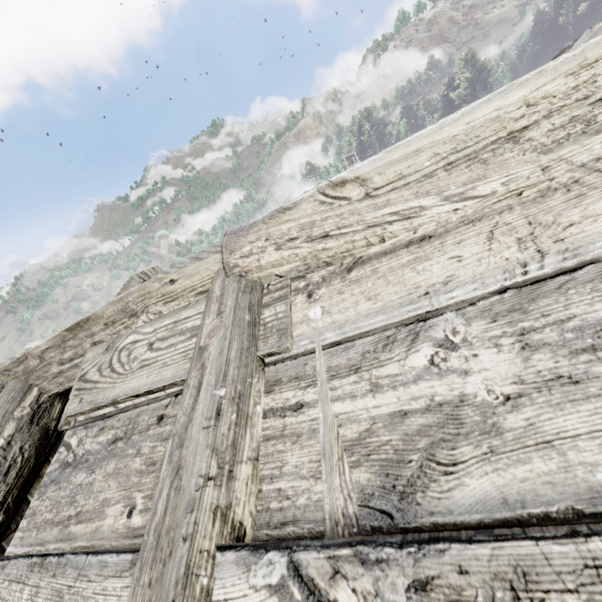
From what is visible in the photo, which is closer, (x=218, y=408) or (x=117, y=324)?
(x=218, y=408)

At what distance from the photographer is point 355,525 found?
72 centimetres

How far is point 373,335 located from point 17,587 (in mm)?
1618

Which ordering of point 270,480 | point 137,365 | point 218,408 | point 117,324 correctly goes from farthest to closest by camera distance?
point 117,324
point 137,365
point 218,408
point 270,480

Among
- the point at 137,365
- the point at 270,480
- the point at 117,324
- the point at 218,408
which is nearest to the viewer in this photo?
the point at 270,480

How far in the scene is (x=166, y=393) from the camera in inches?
56.3

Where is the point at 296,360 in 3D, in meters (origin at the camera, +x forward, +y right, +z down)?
(1.13, -0.02, 0.22)

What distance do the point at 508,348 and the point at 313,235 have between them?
851 mm

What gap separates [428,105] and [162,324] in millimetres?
78971

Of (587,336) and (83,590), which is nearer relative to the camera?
(587,336)

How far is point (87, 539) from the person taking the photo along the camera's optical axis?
114 cm

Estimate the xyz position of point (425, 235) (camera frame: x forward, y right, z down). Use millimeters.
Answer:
(1178, 488, -256)

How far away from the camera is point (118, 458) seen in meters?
1.33

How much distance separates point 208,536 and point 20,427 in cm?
252

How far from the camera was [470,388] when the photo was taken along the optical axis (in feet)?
2.54

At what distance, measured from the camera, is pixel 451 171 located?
1229 mm

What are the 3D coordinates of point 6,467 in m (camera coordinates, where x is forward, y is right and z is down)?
(2.20, -2.15, 1.21)

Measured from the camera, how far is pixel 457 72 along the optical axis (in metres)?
48.2

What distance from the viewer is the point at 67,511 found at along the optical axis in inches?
50.9

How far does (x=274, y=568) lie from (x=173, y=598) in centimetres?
27

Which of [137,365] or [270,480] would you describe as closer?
[270,480]

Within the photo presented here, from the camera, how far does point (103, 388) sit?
171 cm

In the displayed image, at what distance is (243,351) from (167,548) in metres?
0.63
